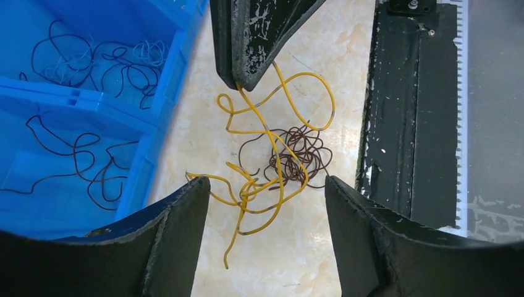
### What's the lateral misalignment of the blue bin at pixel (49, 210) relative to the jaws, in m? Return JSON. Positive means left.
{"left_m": 0.296}

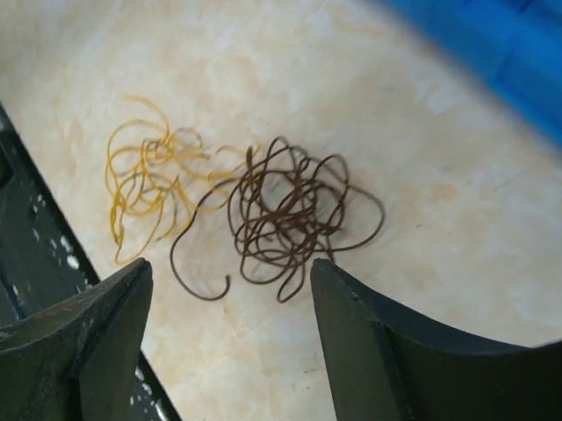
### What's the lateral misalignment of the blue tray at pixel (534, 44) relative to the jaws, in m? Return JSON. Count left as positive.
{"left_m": -0.129}

